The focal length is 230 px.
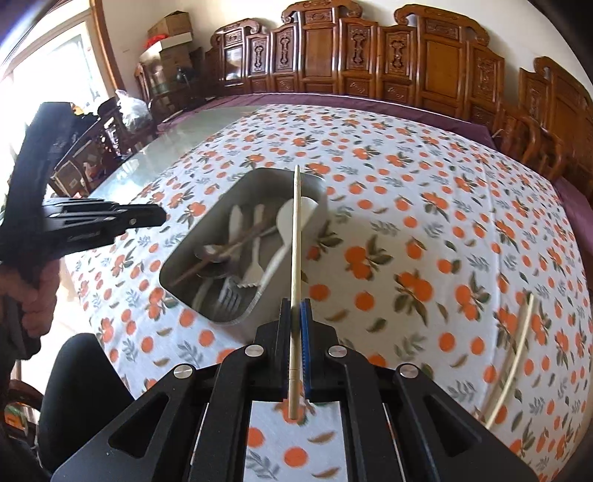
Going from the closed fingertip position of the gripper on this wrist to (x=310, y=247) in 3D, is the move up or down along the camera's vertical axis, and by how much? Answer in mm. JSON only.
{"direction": "up", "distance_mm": 40}

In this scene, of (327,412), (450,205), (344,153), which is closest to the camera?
(327,412)

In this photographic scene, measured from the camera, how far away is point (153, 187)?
44.4cm

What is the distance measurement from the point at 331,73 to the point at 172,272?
1.361m

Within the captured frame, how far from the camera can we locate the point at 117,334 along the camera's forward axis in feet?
0.744

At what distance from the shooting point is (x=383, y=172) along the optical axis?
35.8 cm

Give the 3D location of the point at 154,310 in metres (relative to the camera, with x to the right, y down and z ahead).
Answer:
(-0.181, 0.077, 0.247)

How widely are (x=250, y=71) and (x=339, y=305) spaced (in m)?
1.724

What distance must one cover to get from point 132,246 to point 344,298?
0.358 metres

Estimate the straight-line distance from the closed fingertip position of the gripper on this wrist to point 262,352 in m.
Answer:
0.053

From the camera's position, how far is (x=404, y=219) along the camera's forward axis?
0.287 metres

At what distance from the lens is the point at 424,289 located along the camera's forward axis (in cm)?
22.2

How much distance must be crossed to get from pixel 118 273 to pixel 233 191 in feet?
0.795

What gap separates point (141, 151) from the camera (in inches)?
25.91

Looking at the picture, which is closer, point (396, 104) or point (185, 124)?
point (185, 124)

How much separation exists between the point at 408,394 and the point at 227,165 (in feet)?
1.564

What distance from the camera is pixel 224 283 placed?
9.58 inches

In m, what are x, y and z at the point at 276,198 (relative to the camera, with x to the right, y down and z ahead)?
(-0.028, -0.078, 0.334)

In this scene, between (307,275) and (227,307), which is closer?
(227,307)

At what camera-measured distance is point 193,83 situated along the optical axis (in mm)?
1336

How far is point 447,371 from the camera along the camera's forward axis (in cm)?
16.3

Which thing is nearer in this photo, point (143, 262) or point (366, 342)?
point (366, 342)

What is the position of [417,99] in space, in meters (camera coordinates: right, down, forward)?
(0.638, -0.787, 0.869)

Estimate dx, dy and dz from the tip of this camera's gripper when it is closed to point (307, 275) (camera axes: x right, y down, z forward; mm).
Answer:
(12, -9, 125)

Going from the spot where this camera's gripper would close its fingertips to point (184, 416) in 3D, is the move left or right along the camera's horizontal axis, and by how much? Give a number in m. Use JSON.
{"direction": "left", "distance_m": 0.034}

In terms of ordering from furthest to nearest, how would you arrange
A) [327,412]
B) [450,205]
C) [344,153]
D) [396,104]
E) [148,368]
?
[396,104] → [344,153] → [450,205] → [148,368] → [327,412]

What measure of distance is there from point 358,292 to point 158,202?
0.406 m
